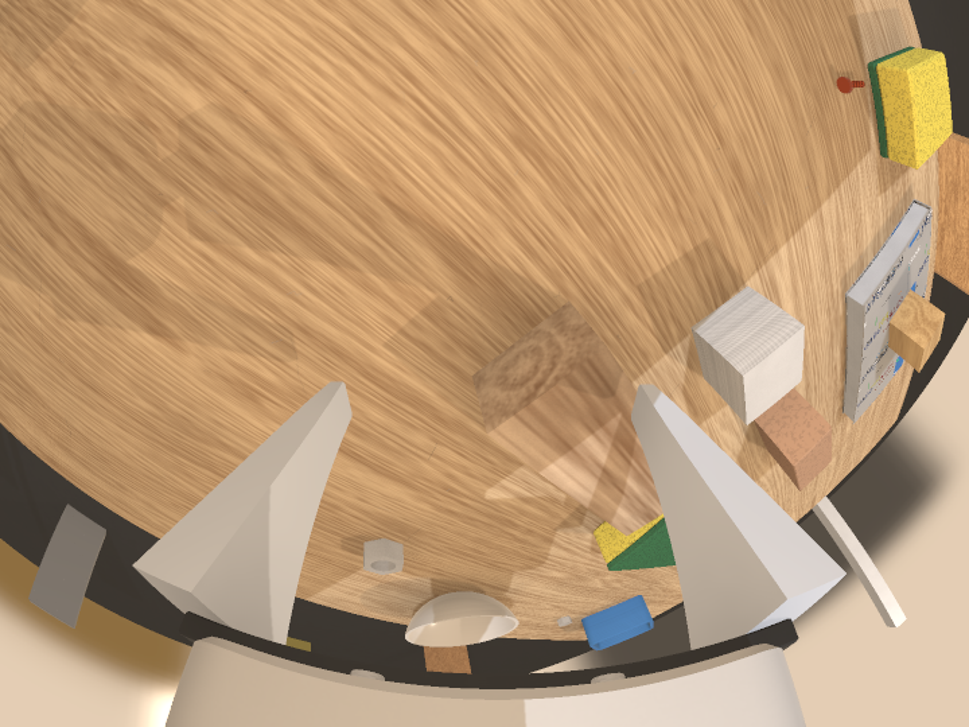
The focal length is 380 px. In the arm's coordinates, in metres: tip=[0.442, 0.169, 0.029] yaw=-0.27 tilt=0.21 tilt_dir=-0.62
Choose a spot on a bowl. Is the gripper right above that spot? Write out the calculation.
Bowl: at (462, 628)
Going straight down, the gripper lands at: (476, 351)
Error right in the image ~ -0.024 m
Error up in the image ~ -0.304 m
Image right, in the arm's axes = (cos(yaw), sin(yaw)) = (cos(-0.27), sin(-0.27)) = (0.964, -0.267)
Image up, in the arm's axes = (-sin(yaw), cos(yaw)) = (0.267, 0.964)
Move = error right * image right + error up * image up = -0.024 * (0.964, -0.267) + (-0.304) * (0.267, 0.964) = (-0.104, -0.287) m
Goal = tip + move = (0.442, 0.169) + (-0.104, -0.287) = (0.338, -0.118) m
Distance to move = sqrt((-0.104)**2 + (-0.287)**2) = 0.305 m
Lined up (within 0.02 m)? 0.305 >= 0.02, so no
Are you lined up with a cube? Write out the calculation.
Cube: at (750, 353)
Going straight down, the gripper lands at: (476, 351)
Error right in the image ~ 0.115 m
Error up in the image ~ 0.008 m
Image right, in the arm's axes = (cos(yaw), sin(yaw)) = (cos(-0.27), sin(-0.27)) = (0.964, -0.267)
Image up, in the arm's axes = (-sin(yaw), cos(yaw)) = (0.267, 0.964)
Move = error right * image right + error up * image up = 0.115 * (0.964, -0.267) + 0.008 * (0.267, 0.964) = (0.113, -0.023) m
Goal = tip + move = (0.442, 0.169) + (0.113, -0.023) = (0.555, 0.146) m
Distance to move = sqrt(0.113**2 + (-0.023)**2) = 0.115 m
Lined up (within 0.02 m)? 0.115 >= 0.02, so no
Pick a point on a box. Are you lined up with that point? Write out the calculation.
Box: at (796, 438)
Going straight down, the gripper lands at: (476, 351)
Error right in the image ~ 0.207 m
Error up in the image ~ -0.067 m
Image right, in the arm's axes = (cos(yaw), sin(yaw)) = (cos(-0.27), sin(-0.27)) = (0.964, -0.267)
Image up, in the arm's axes = (-sin(yaw), cos(yaw)) = (0.267, 0.964)
Move = error right * image right + error up * image up = 0.207 * (0.964, -0.267) + (-0.067) * (0.267, 0.964) = (0.182, -0.120) m
Goal = tip + move = (0.442, 0.169) + (0.182, -0.120) = (0.624, 0.049) m
Distance to move = sqrt(0.182**2 + (-0.120)**2) = 0.218 m
Lined up (within 0.02 m)? 0.218 >= 0.02, so no
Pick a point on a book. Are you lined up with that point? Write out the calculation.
Book: at (880, 306)
Going straight down, the gripper lands at: (476, 351)
Error right in the image ~ 0.296 m
Error up in the image ~ 0.021 m
Image right, in the arm's axes = (cos(yaw), sin(yaw)) = (cos(-0.27), sin(-0.27)) = (0.964, -0.267)
Image up, in the arm's axes = (-sin(yaw), cos(yaw)) = (0.267, 0.964)
Move = error right * image right + error up * image up = 0.296 * (0.964, -0.267) + 0.021 * (0.267, 0.964) = (0.291, -0.059) m
Goal = tip + move = (0.442, 0.169) + (0.291, -0.059) = (0.733, 0.110) m
Distance to move = sqrt(0.291**2 + (-0.059)**2) = 0.297 m
Lined up (within 0.02 m)? 0.297 >= 0.02, so no
